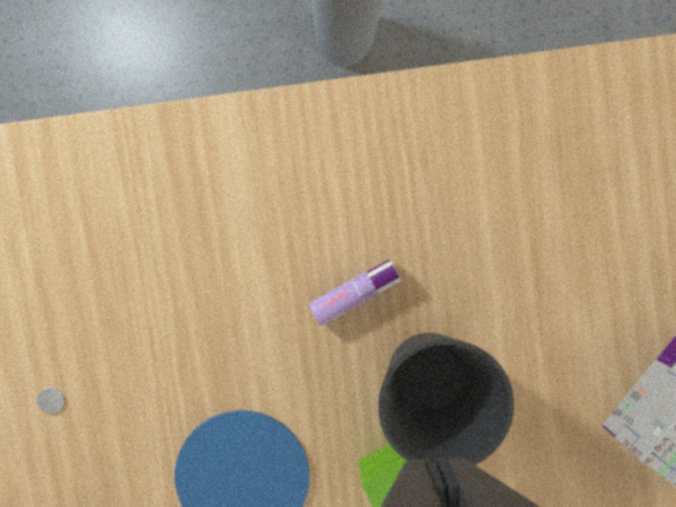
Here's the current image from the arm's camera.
the battery at (354, 292) L/R of the fingertips ... left
end effector approach distance the coaster at (242, 464) ... 12.3 in
TCP approach offset of the coin at (50, 400) ... 12.3 in
gripper tip distance to the cup at (444, 400) ... 12.7 in
the surface at (639, 153) vs the surface at (662, 469) closer to fingers ... the surface at (662, 469)
fingertip distance (the surface at (97, 468)) ... 15.5 in
